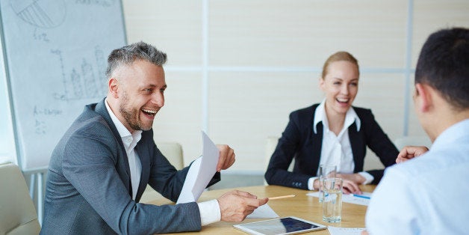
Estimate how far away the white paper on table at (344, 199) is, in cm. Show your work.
Edges: (306, 195), (369, 195)
Physical size across the view ≈ 25.7 cm
Size in pixels = 369 − 306 = 63 px
Focal length ≈ 520 px
Depth = focal length × physical size / size in pixels = 520 × 25.7 / 63 = 212.1 cm
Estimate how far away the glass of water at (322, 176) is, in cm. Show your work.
Edges: (336, 165), (319, 201)
Physical size across the view ≈ 16.4 cm
Size in pixels = √((336 − 319)² + (201 − 165)²) = 40 px
Depth = focal length × physical size / size in pixels = 520 × 16.4 / 40 = 213.2 cm
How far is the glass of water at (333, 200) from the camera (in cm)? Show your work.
Edges: (333, 177), (331, 223)
Physical size across the view ≈ 15.6 cm
Size in pixels = √((333 − 331)² + (223 − 177)²) = 46 px
Depth = focal length × physical size / size in pixels = 520 × 15.6 / 46 = 176.3 cm
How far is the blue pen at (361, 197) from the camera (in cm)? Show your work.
Edges: (353, 194), (370, 198)
Physical size across the view ≈ 7.5 cm
Size in pixels = √((370 − 353)² + (198 − 194)²) = 17 px
Depth = focal length × physical size / size in pixels = 520 × 7.5 / 17 = 229.4 cm
